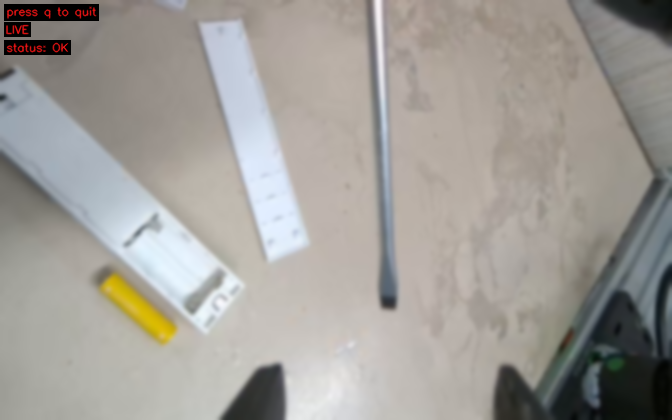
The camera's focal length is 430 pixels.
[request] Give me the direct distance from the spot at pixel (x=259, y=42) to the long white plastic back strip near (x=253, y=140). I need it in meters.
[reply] I'd say 0.068 meters.
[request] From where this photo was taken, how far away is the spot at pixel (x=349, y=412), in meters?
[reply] About 0.299 meters.
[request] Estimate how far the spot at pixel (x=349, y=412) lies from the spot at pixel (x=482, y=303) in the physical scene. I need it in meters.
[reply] I'd say 0.138 meters.
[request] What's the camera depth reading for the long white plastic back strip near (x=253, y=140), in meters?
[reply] The long white plastic back strip near (x=253, y=140) sits about 0.287 meters away.
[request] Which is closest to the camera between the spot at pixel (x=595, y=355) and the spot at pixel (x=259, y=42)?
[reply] It's the spot at pixel (x=259, y=42).
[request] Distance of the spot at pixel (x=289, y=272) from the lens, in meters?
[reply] It's about 0.291 meters away.
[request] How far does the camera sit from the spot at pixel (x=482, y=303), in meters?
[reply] 0.363 meters.
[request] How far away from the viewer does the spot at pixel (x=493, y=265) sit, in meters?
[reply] I'd estimate 0.375 meters.
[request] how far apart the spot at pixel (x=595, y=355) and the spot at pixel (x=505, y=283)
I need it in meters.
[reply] Around 0.120 meters.
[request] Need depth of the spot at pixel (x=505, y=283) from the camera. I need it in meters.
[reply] 0.378 meters from the camera.
